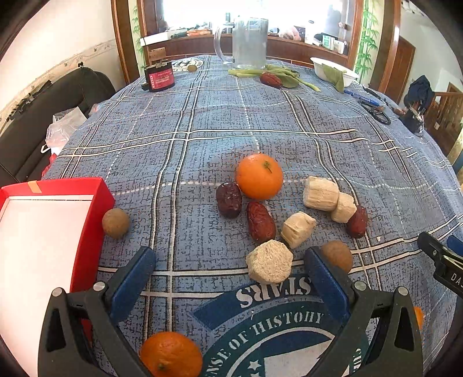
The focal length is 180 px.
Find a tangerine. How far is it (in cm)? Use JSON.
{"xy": [259, 174], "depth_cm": 10.8}
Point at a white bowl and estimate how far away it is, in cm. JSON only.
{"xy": [349, 76], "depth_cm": 28.4}
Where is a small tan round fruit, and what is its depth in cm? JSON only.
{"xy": [116, 221], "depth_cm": 10.1}
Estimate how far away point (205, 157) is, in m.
0.154
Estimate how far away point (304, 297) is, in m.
0.087
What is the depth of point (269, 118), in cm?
19.9
